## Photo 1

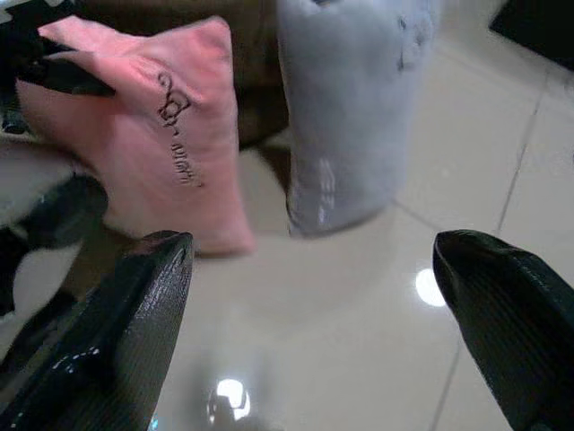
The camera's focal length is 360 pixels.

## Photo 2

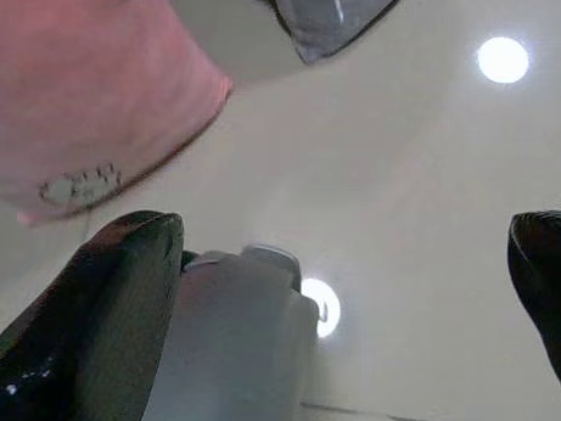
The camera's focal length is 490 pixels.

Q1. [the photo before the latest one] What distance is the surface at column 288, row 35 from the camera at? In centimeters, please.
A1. 44.9

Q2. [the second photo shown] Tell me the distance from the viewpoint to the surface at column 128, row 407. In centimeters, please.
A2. 7.8

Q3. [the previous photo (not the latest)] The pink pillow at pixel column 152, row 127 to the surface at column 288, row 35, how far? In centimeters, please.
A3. 20.4

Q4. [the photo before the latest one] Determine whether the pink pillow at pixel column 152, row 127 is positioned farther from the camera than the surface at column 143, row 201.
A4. no

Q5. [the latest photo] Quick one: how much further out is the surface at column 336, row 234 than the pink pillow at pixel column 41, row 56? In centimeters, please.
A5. 20.1

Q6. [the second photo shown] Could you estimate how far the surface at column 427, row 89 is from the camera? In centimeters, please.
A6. 57.2

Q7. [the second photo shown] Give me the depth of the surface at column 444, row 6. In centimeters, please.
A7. 59.4

